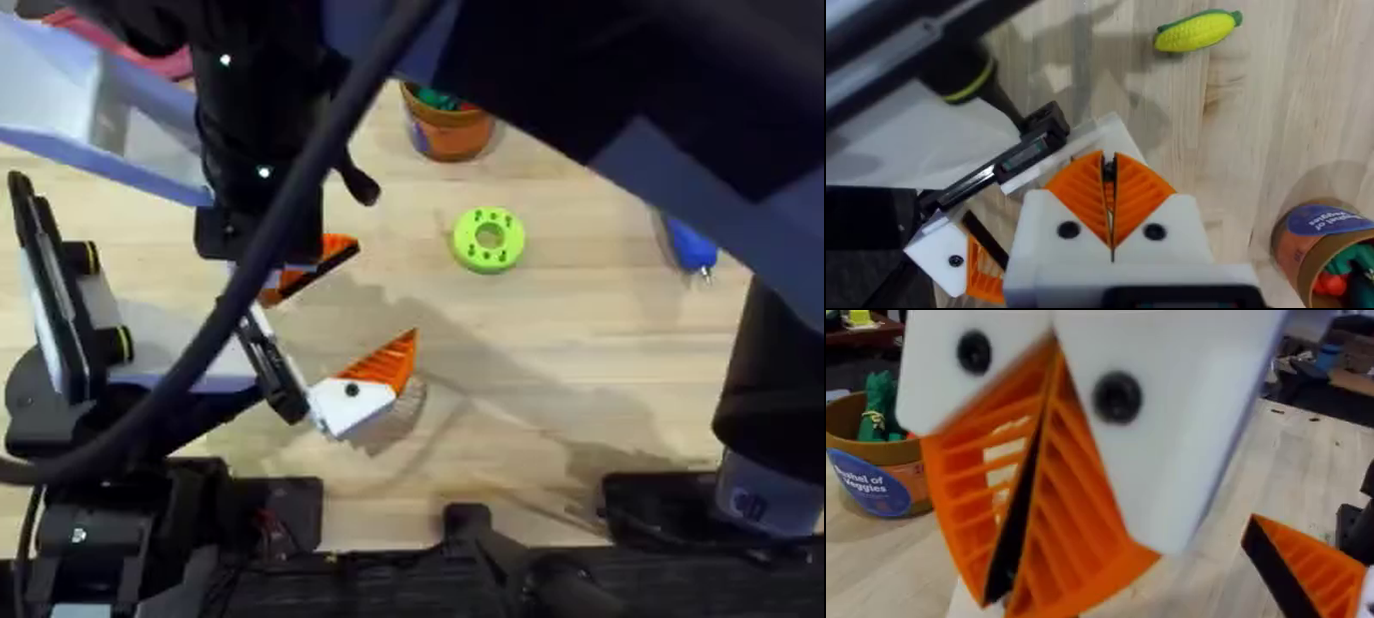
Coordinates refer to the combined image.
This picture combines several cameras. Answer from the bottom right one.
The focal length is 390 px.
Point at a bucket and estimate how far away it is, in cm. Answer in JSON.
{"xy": [871, 466], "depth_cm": 37.2}
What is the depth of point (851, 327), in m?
1.370
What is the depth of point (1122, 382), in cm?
9.4
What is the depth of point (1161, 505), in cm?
10.0
